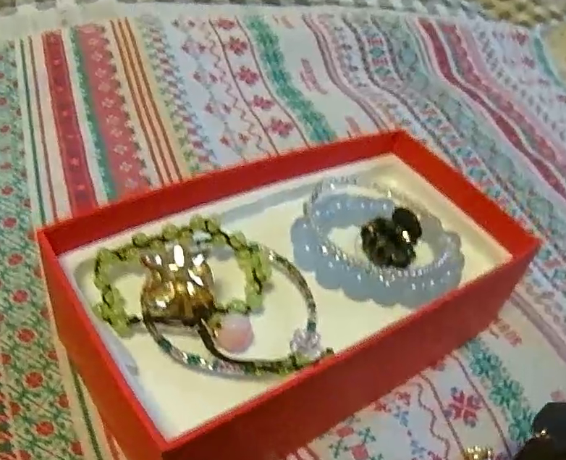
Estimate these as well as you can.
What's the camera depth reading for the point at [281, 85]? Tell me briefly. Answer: Looks like 35.1 cm.
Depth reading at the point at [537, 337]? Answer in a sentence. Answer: It's roughly 24.3 cm from the lens.
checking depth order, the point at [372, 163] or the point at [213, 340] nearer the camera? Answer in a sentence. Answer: The closer one is the point at [213, 340].
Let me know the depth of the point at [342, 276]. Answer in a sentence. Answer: I'd estimate 19.7 cm.
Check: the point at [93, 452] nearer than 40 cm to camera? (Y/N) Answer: Y
